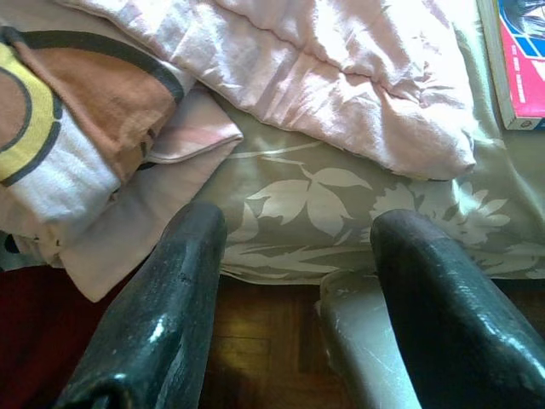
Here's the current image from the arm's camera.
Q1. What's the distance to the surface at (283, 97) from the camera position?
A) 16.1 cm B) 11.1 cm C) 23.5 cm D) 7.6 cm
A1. C

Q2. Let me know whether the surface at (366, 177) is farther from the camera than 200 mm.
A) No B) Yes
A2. B

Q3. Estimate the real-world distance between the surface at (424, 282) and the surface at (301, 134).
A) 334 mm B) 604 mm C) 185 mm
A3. C

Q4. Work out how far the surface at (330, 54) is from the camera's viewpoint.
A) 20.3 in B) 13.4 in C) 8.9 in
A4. C

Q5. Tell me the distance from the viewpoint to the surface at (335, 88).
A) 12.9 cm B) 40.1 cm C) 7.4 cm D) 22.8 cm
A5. D

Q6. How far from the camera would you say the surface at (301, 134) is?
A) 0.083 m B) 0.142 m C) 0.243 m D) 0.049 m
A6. C

